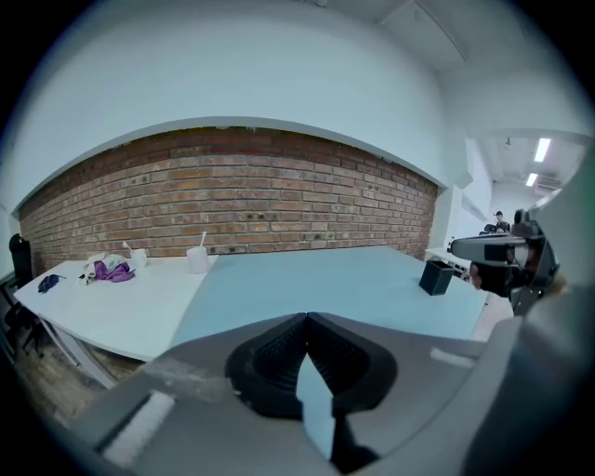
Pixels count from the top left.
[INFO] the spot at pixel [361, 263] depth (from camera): 0.689 m
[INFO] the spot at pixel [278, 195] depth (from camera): 0.716 m
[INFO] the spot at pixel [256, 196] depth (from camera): 0.684 m
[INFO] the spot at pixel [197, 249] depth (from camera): 0.496 m
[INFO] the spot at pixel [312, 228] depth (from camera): 0.824 m
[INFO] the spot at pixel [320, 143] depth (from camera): 0.695 m
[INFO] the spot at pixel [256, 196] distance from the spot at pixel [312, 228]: 0.365 m
